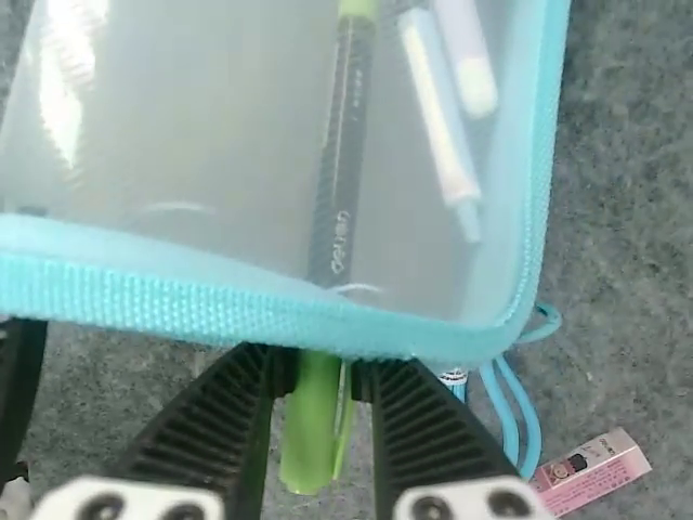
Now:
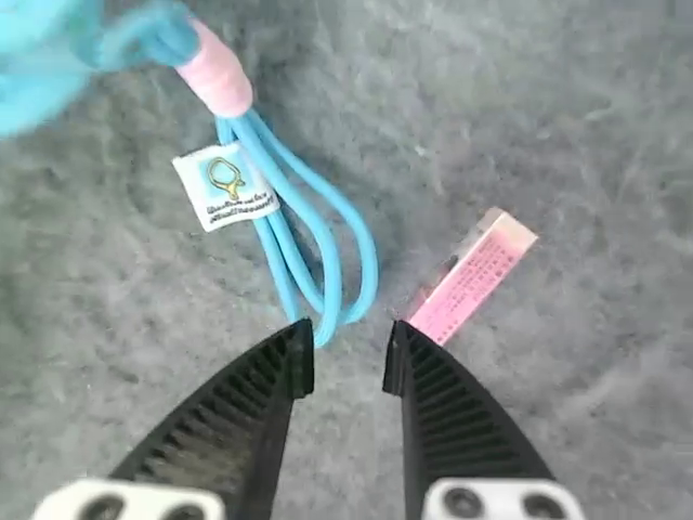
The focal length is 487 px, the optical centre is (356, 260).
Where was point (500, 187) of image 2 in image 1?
[630, 415]
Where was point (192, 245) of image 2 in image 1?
hidden
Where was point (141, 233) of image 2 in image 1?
hidden
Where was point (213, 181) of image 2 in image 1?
hidden
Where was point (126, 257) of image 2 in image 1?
hidden
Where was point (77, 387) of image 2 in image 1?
hidden
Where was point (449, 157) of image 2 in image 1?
[606, 384]
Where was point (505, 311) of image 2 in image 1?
[596, 503]
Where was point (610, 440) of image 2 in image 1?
out of view
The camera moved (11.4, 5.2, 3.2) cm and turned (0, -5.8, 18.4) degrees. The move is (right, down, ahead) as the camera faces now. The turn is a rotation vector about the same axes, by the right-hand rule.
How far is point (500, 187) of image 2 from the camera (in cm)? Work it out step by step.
Same point in image 1: (630, 415)
Lens distortion: small
Without the rotation = (630, 415) rotated by (0, 5.8, -18.4) degrees = (737, 317)
Parallax in x = 737 - 500 = 237 px
Pixels from centre = 737 - 356 = 381 px
Depth = (focal length * move right - pixels from centre * move ahead) / parallax = (487 * 11.4 - 381 * 3.2) / 237 = (5551.8 - 1219.2) / 237 = 4332.6 / 237 = 18.3 cm
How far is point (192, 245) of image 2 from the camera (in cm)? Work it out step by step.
Same point in image 1: hidden, so can't triangulate
Estimated depth ~ 18.7 cm
